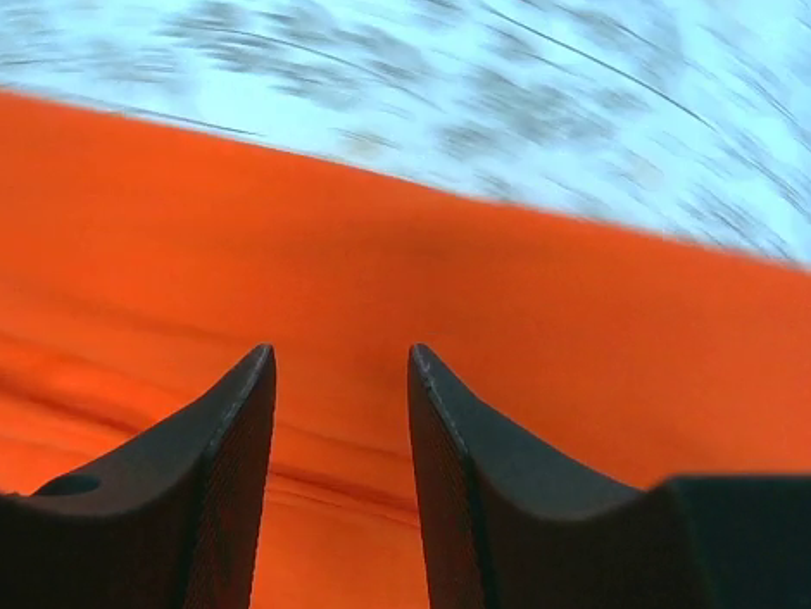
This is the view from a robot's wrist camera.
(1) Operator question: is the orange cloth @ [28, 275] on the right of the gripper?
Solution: No
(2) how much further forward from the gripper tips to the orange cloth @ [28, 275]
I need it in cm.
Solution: 9.3 cm
